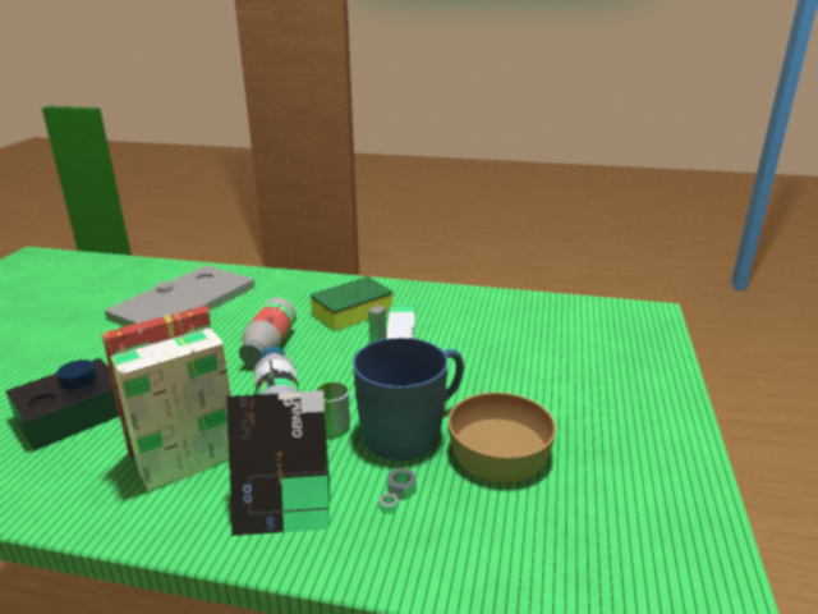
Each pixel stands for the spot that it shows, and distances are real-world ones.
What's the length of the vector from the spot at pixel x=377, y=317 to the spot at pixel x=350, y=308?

Around 78 mm

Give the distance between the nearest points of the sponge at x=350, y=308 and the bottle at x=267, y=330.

Around 37 mm

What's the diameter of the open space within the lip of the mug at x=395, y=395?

Around 91 mm

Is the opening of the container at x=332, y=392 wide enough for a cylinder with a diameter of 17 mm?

Yes

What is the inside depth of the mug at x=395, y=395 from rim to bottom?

Around 87 mm

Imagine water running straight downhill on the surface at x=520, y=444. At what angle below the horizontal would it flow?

Around 0 degrees

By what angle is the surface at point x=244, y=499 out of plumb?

Around 29 degrees

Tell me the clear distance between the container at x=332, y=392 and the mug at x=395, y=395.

Around 9 mm

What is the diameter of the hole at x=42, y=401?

Around 27 mm

